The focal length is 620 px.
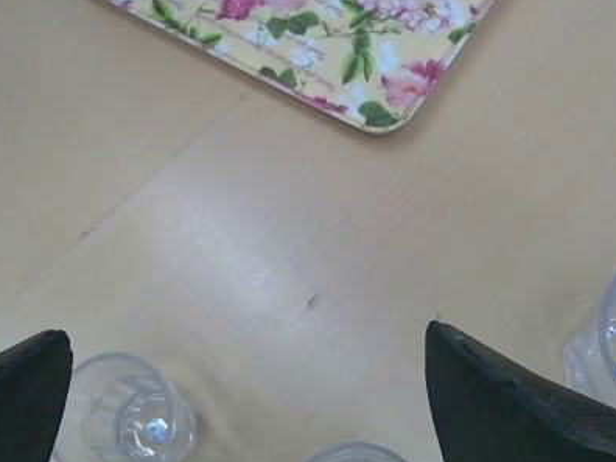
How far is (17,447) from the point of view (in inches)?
4.38

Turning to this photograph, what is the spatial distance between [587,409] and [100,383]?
31.9 centimetres

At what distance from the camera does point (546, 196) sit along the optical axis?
1.228 ft

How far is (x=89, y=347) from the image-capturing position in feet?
1.214

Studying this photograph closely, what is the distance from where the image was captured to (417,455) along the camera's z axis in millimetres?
329

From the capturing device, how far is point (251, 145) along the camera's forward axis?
0.409 meters

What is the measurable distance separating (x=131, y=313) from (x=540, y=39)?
0.316m

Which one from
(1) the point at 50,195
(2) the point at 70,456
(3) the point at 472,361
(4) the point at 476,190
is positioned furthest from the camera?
(1) the point at 50,195

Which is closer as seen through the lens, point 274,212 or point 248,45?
point 274,212

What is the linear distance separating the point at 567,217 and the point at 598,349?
0.079 meters

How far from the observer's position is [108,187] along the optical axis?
0.410m

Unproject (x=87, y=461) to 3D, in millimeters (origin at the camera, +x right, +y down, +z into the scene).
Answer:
(-127, 133, 341)

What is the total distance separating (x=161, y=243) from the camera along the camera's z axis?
39.0 centimetres

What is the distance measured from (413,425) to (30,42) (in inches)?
15.39

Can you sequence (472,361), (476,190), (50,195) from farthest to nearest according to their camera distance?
(50,195) > (476,190) > (472,361)

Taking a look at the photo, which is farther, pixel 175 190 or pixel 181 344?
pixel 175 190

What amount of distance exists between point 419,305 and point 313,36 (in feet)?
0.658

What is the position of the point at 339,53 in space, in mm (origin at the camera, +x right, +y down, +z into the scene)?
(21, -119, 424)

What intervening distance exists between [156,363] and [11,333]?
101 mm

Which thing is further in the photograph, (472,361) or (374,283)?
(374,283)

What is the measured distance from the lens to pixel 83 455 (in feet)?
1.125

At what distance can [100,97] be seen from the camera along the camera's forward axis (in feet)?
1.435

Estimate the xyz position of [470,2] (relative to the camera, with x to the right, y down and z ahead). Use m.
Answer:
(0.109, -0.153, 0.428)
